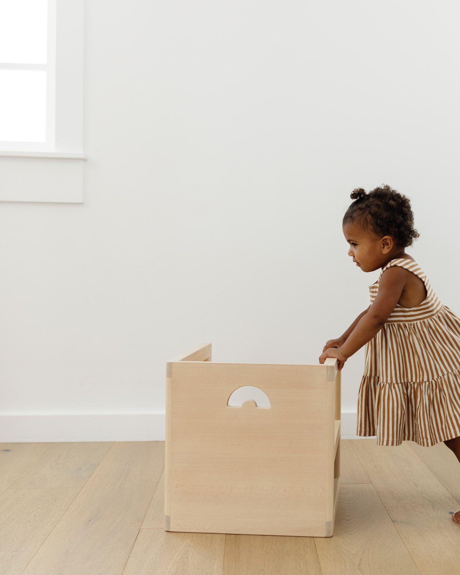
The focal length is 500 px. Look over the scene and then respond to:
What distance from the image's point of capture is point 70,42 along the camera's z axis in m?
1.32

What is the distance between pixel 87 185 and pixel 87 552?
906mm

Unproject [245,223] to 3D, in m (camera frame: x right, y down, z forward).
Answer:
(0.04, -0.17, 1.36)

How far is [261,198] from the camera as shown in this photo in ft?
4.44

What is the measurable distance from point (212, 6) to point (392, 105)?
551 mm

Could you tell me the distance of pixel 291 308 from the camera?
4.48 feet

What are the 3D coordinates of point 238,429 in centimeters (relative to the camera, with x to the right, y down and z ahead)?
(1, 23, 82)

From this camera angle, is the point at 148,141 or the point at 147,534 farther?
the point at 148,141

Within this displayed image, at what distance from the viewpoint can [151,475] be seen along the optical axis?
1.09 m

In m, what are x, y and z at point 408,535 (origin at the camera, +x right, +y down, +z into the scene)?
(0.29, 0.41, 0.82)

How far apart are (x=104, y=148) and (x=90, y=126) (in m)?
0.07

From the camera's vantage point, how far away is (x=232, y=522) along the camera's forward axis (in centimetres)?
83

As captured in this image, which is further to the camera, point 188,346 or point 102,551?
point 188,346

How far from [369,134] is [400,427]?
807 mm

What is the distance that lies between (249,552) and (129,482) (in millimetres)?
373

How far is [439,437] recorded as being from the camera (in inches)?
35.7

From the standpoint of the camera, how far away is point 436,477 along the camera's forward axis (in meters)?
1.08

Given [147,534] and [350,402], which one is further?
[350,402]

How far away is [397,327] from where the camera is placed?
0.96 m

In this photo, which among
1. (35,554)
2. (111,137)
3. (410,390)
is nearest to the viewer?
(35,554)

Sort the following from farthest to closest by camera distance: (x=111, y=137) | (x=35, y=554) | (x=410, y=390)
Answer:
1. (x=111, y=137)
2. (x=410, y=390)
3. (x=35, y=554)

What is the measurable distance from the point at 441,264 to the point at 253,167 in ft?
1.91

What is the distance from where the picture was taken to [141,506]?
932 mm
